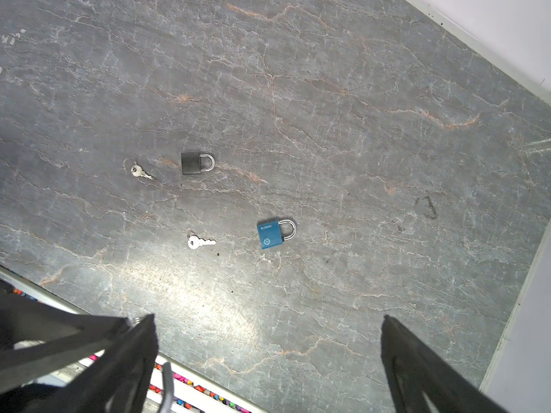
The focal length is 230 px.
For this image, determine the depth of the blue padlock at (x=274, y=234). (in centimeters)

37.2

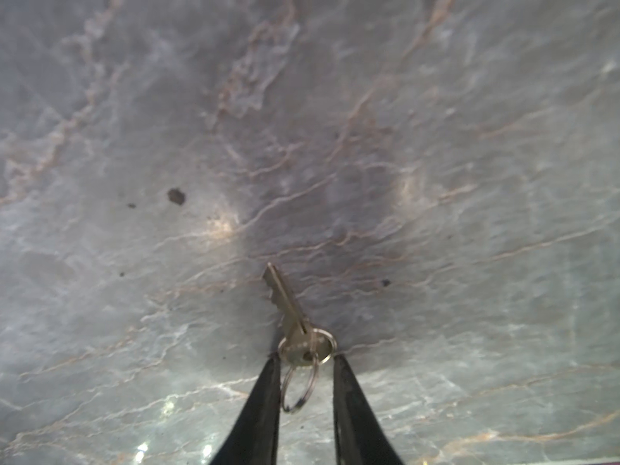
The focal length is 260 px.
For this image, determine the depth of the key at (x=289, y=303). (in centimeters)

8.2

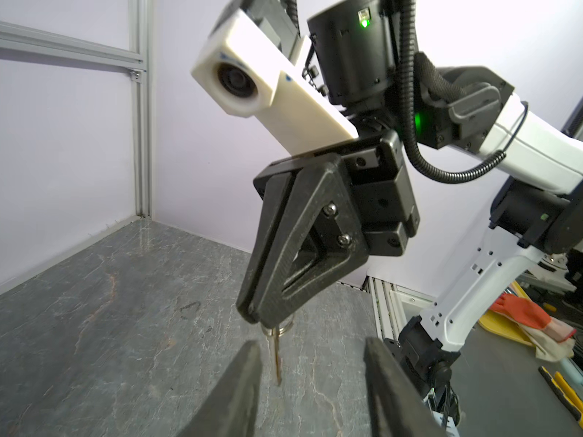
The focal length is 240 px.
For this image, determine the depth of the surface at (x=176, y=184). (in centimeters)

75.3

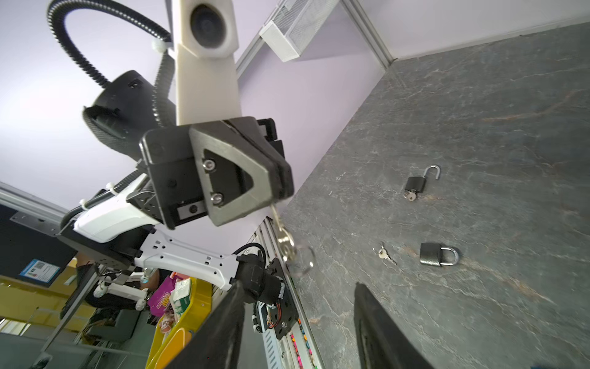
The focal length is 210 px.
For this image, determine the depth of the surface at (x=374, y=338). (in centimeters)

6.5

